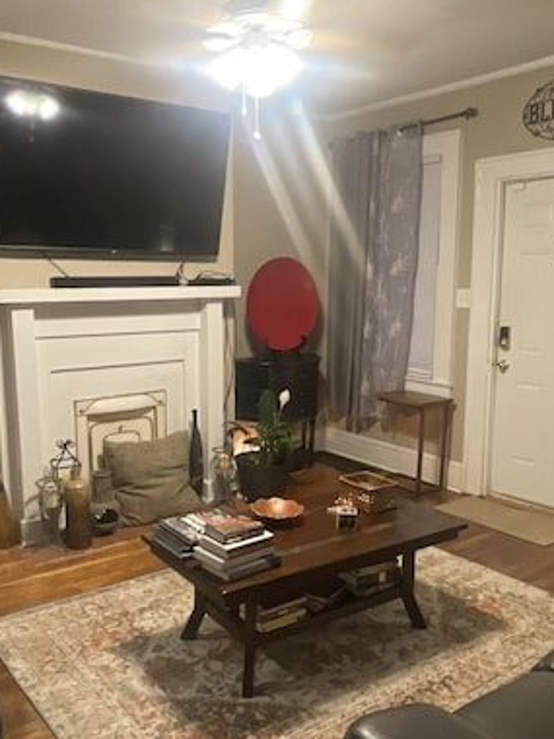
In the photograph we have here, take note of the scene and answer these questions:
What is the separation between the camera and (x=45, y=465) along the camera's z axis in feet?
11.5

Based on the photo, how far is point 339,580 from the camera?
255cm

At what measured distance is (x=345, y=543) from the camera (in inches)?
96.4

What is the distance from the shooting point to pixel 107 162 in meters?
3.56

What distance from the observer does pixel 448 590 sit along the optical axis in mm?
3045

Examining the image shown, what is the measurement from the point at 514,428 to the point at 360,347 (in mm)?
1145

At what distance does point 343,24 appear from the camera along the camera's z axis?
326 cm

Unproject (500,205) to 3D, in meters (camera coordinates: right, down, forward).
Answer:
(1.26, -0.94, 4.19)

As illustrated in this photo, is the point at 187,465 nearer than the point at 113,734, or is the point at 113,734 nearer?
the point at 113,734

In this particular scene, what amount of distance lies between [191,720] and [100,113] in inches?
112

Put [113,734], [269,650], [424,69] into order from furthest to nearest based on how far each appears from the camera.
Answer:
[424,69], [269,650], [113,734]

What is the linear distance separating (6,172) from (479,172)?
2669mm

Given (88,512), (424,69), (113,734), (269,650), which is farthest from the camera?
(424,69)

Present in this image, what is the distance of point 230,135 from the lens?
156 inches

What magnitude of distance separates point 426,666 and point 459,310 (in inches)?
98.4

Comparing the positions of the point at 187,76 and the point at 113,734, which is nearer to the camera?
the point at 113,734

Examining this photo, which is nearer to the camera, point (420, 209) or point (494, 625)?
point (494, 625)

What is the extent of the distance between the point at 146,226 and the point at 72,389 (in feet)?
3.22

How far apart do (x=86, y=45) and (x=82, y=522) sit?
240cm

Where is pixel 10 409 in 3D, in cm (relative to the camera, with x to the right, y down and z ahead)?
(-137, 21, 339)

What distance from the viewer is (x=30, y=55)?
334cm

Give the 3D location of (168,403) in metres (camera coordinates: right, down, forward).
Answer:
(-0.65, 0.20, 3.96)

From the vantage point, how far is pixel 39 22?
312 cm
